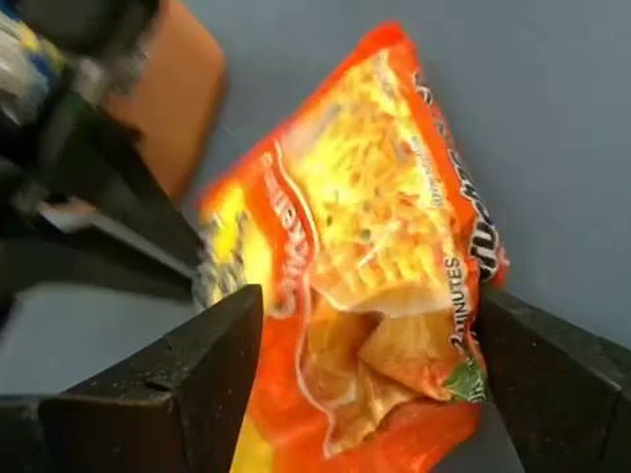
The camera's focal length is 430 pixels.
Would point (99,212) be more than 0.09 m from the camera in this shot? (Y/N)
Y
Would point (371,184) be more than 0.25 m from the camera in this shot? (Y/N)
N
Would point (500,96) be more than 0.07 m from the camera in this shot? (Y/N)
Y
